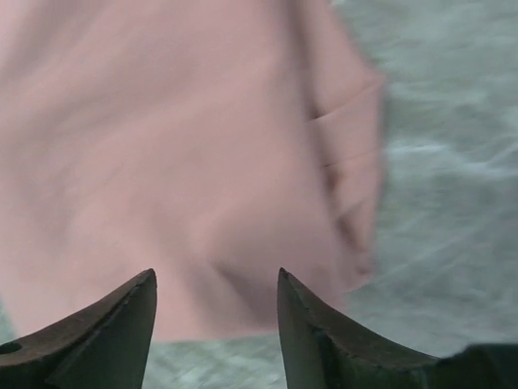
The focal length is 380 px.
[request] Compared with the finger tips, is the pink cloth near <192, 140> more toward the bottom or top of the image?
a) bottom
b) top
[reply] b
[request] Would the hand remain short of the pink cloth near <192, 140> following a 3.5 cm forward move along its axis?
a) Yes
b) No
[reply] a
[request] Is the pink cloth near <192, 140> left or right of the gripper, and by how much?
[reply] 11 mm left.
